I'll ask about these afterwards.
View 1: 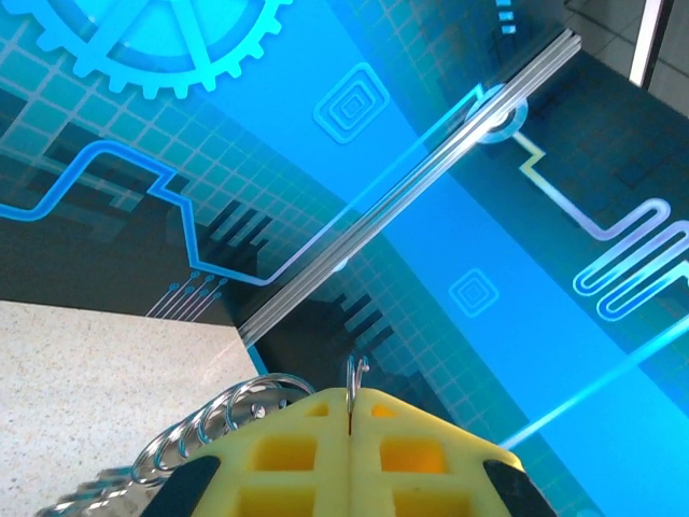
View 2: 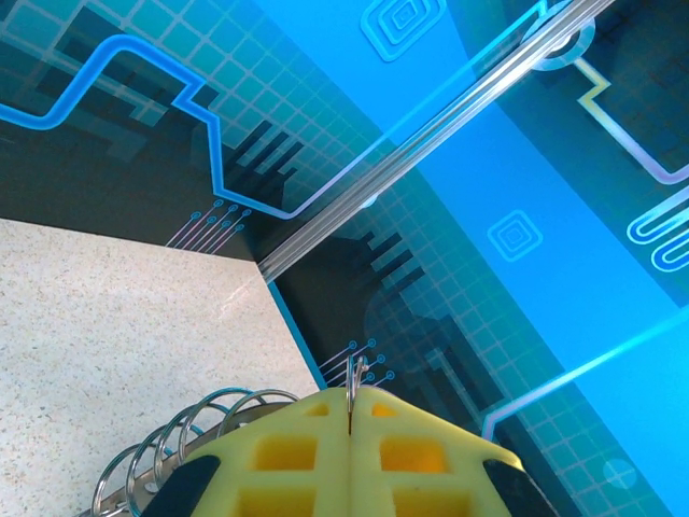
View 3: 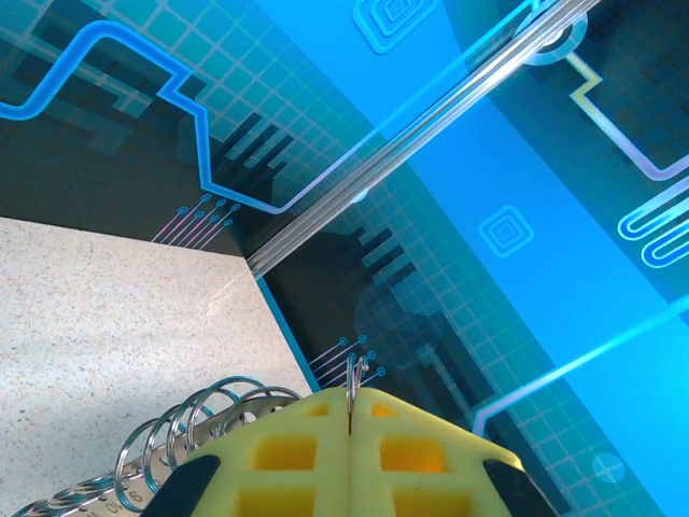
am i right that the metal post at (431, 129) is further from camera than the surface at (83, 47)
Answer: yep
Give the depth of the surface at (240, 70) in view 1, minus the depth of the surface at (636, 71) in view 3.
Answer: -153 millimetres
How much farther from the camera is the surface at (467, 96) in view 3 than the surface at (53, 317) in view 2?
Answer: 287 millimetres
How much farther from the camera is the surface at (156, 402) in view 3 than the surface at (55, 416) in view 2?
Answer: 104 millimetres
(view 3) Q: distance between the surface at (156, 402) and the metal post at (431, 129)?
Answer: approximately 654 millimetres
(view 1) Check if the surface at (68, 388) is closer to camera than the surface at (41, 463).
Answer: nope
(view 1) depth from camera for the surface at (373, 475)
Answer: approximately 59 millimetres
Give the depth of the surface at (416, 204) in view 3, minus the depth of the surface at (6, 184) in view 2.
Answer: 341 millimetres
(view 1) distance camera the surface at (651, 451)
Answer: approximately 628 millimetres
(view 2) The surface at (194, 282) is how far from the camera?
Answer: approximately 739 millimetres
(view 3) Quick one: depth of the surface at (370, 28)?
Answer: approximately 575 millimetres
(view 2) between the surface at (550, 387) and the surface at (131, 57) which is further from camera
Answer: the surface at (550, 387)
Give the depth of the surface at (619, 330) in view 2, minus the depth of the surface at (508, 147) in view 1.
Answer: -166 millimetres
